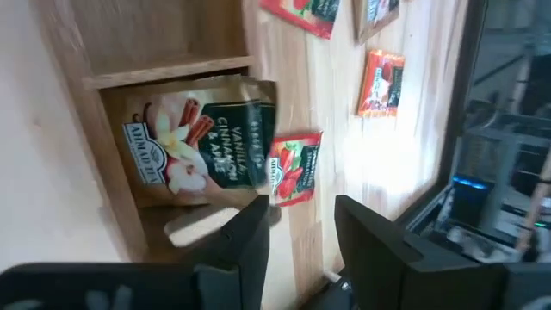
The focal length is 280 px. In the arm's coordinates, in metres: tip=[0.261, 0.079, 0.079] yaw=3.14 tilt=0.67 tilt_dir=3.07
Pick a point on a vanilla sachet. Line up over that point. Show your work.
Vanilla sachet: at (199, 142)
Spot straight below the gripper: (256, 174)
Offset right in the image ≈ -0.020 m
Offset up in the image ≈ 0.017 m
Image right, in the arm's axes = (cos(yaw), sin(yaw)) = (cos(3.14), sin(3.14)) = (-1.000, 0.002)
Image up, in the arm's axes = (-sin(yaw), cos(yaw)) = (-0.002, -1.000)
Move = offset right · image right + offset up · image up = -0.020 · (-1.000, 0.002) + 0.017 · (-0.002, -1.000) = (0.020, -0.017) m
New position = tip + move = (0.261, 0.079) + (0.020, -0.017) = (0.281, 0.062) m
Length of the move = √(0.020² + (-0.017)²) = 0.026 m
Lined up before moving (within 0.02 m)? 0.026 ≥ 0.02, so no
